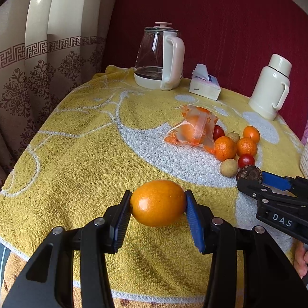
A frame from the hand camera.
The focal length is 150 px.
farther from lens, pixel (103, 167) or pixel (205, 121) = pixel (205, 121)
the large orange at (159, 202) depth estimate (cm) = 9.8
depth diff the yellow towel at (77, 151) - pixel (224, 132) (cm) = -8.8
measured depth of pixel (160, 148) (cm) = 21.7
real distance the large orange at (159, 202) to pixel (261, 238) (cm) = 7.2
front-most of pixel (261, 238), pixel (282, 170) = pixel (261, 238)
